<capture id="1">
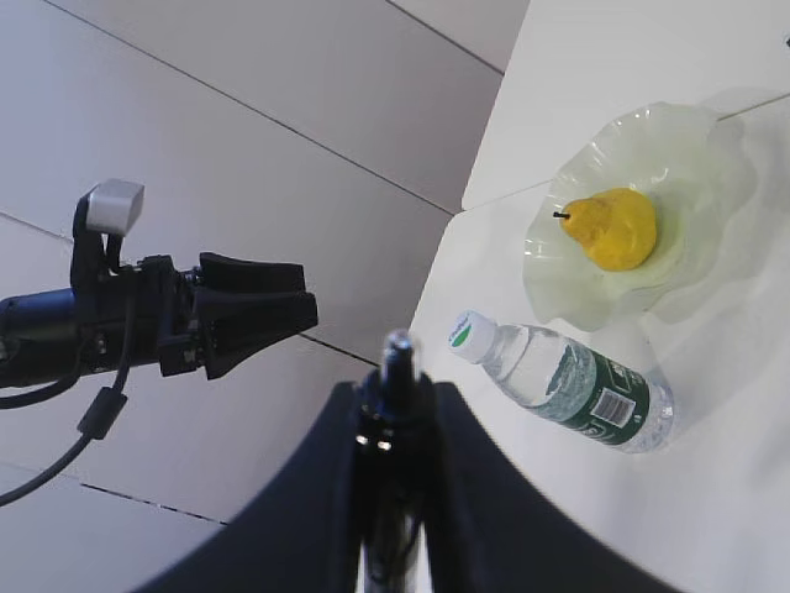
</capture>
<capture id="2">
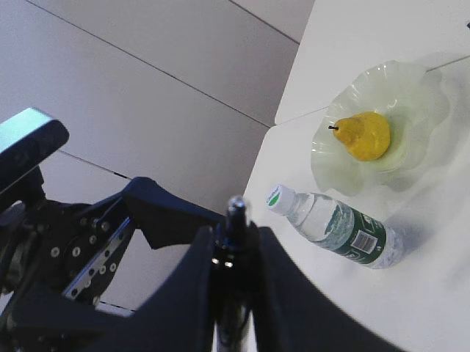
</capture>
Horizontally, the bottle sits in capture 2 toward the right.
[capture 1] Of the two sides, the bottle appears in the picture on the right.
